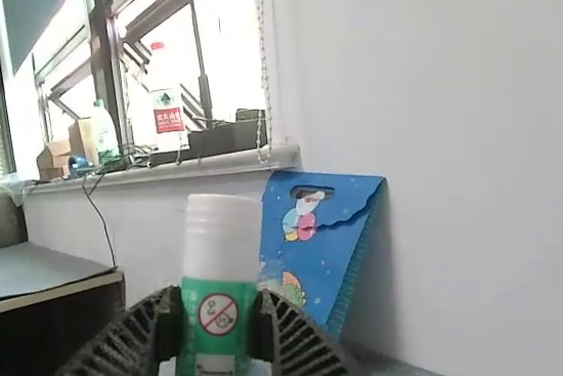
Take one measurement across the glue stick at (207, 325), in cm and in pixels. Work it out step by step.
Actual size ≈ 1.8 cm
Opposite edges: (183, 324), (247, 329)
Apparent size = √((247 - 183)² + (329 - 324)²) = 64 px
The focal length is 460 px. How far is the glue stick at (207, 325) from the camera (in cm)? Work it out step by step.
Distance from the camera = focal length × actual size / apparent size = 460 × 1.8 / 64 = 12.9 cm
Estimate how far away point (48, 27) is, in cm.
195.6
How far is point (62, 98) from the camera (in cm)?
207.9
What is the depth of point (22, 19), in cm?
220.0
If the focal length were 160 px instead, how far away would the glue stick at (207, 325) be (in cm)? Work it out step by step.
Distance from the camera = focal length × actual size / apparent size = 160 × 1.8 / 64 = 4.5 cm
